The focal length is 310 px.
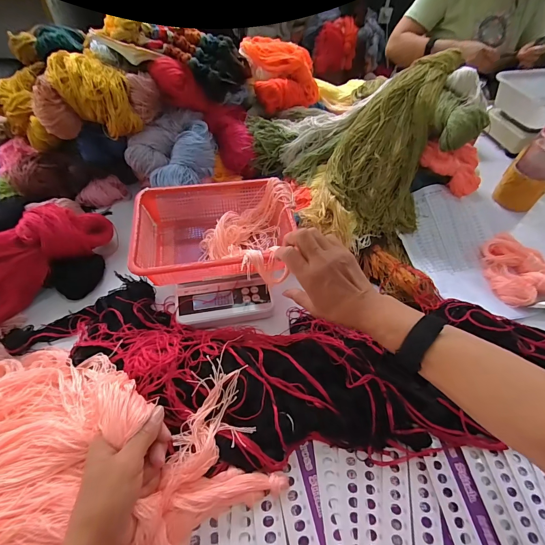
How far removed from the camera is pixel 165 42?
0.59 meters

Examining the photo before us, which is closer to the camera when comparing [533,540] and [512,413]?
[512,413]

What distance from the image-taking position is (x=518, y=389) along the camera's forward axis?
0.861 ft

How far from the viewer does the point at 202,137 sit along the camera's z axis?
58.5cm

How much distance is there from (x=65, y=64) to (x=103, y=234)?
302 mm

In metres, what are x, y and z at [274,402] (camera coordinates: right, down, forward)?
(0.003, 0.162, 0.383)

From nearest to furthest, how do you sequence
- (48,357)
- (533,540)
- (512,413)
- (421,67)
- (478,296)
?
(512,413) → (533,540) → (48,357) → (478,296) → (421,67)

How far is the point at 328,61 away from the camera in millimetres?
2024

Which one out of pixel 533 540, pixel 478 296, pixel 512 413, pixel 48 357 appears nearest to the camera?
pixel 512 413

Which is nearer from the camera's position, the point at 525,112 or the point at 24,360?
the point at 24,360

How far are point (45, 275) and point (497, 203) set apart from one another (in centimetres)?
92.6

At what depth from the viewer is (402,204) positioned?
0.61 m

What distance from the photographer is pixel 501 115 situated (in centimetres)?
87.1

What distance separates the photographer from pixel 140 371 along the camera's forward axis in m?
0.37

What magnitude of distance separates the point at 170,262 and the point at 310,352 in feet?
0.89

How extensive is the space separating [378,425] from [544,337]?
1.021 ft

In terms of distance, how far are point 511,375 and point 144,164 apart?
62.9cm

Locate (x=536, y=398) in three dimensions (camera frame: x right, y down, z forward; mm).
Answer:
(217, 104, 254)

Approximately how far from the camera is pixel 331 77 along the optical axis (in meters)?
2.09

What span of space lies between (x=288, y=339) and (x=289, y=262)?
0.446 ft

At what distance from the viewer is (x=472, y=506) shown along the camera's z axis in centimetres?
35.0

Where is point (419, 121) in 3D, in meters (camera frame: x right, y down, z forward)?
(0.273, -0.280, 0.574)

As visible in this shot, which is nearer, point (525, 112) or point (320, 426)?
point (320, 426)
